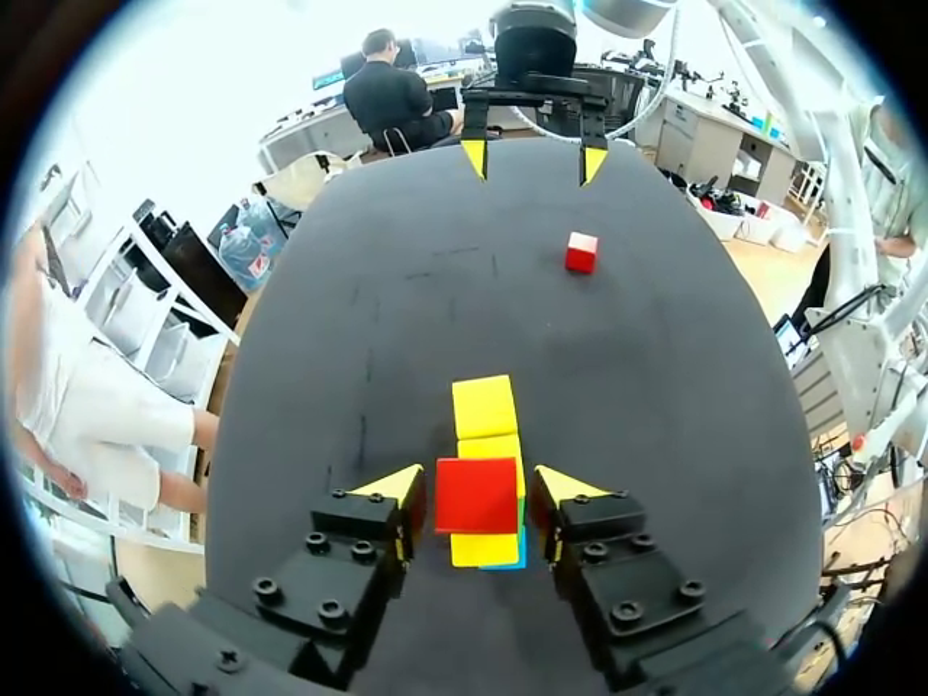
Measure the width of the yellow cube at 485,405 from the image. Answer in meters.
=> 0.03 meters
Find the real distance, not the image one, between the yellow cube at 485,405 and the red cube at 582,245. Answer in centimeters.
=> 22 centimeters
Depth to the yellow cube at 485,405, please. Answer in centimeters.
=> 15 centimeters
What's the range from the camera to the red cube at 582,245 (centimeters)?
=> 29 centimeters
